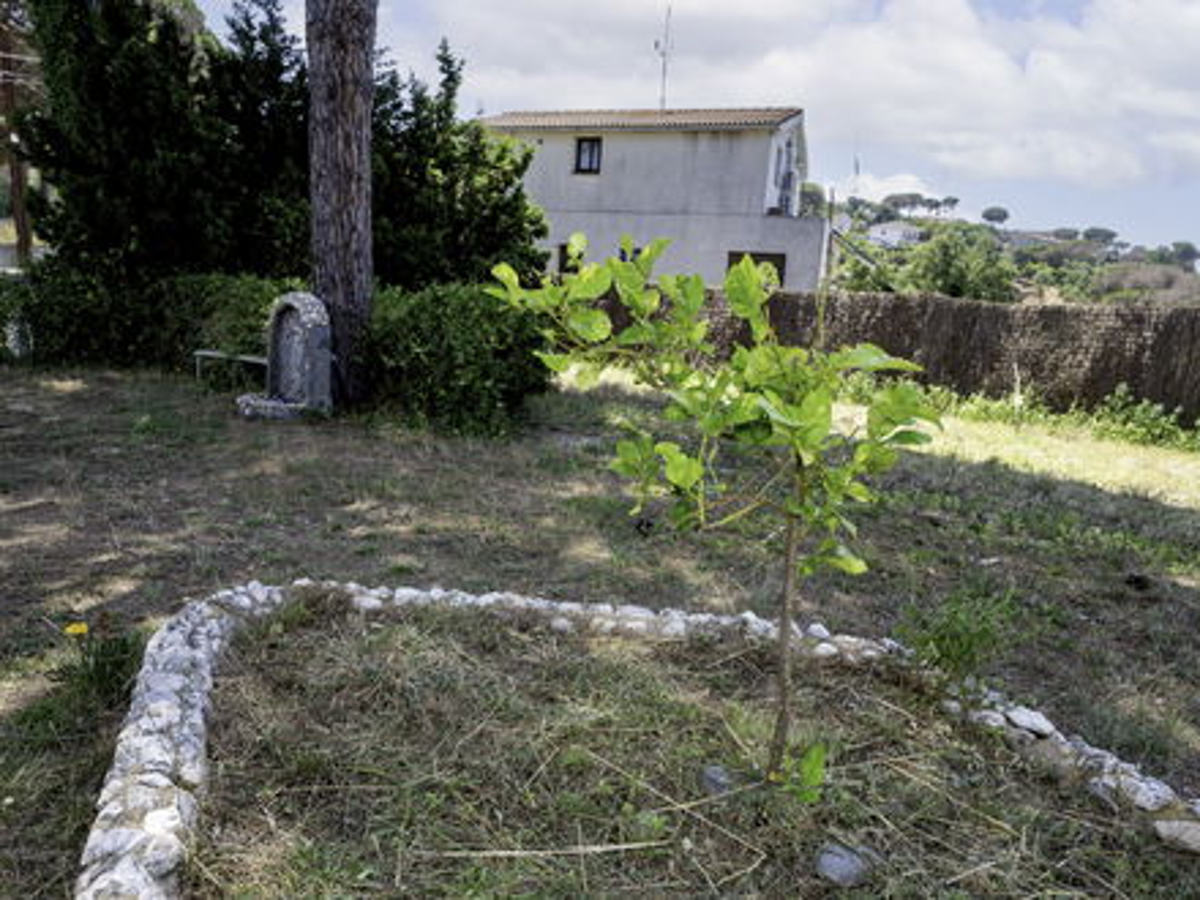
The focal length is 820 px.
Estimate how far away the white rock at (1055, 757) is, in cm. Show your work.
Opposite edges: (1028, 735), (1080, 772)
True size: about 17.6 cm
Size in pixels = sqrt((1080 - 1028)^2 + (772 - 735)^2) = 64 px
Distance = focal length * true size / size in pixels = 820 * 17.6 / 64 = 225.5 cm
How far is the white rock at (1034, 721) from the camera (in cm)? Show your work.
Opposite edges: (1006, 710), (1057, 732)
True size: about 16.1 cm
Size in pixels = sqrt((1057 - 1006)^2 + (732 - 710)^2) = 56 px
Distance = focal length * true size / size in pixels = 820 * 16.1 / 56 = 235.8 cm
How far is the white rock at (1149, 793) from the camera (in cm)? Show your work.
Opposite edges: (1115, 786), (1173, 790)
True size: about 14.8 cm
Size in pixels = sqrt((1173 - 1115)^2 + (790 - 786)^2) = 58 px
Distance = focal length * true size / size in pixels = 820 * 14.8 / 58 = 209.2 cm
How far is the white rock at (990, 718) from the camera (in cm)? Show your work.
Opposite edges: (967, 718), (1014, 718)
True size: about 13.6 cm
Size in pixels = 1014 - 967 = 47 px
Distance = focal length * true size / size in pixels = 820 * 13.6 / 47 = 237.3 cm
